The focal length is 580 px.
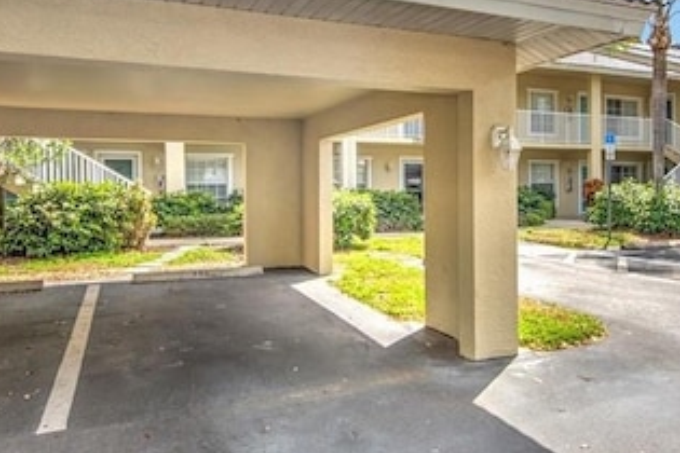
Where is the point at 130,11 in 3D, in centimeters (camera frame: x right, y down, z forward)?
(-147, -152, 404)

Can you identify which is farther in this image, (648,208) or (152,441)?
(648,208)

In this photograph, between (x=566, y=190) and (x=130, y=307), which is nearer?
(x=130, y=307)

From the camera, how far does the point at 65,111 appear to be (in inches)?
391

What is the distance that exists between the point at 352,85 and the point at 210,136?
6508 mm

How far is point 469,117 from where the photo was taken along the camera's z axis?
5.45m

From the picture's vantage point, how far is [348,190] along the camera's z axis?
55.8 ft

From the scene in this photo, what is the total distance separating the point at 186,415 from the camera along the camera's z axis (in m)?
4.66

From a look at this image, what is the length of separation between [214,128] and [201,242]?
228 inches

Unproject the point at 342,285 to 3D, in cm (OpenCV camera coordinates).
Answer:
(6, 97, 979)

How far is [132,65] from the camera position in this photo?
422cm

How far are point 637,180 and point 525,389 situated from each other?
72.2 ft

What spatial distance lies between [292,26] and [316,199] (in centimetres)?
678

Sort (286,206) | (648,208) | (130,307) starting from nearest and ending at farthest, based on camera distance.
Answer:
(130,307) < (286,206) < (648,208)

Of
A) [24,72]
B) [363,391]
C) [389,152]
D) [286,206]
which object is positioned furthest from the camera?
[389,152]

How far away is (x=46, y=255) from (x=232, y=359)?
936 centimetres

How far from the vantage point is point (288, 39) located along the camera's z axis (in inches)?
179

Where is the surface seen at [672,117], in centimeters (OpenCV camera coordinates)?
(1494, -493, 2483)

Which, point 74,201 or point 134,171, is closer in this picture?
point 74,201

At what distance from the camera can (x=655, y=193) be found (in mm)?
16731

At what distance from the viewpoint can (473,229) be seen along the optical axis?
5632 millimetres

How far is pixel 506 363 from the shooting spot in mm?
5701

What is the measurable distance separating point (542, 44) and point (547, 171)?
18.6 metres
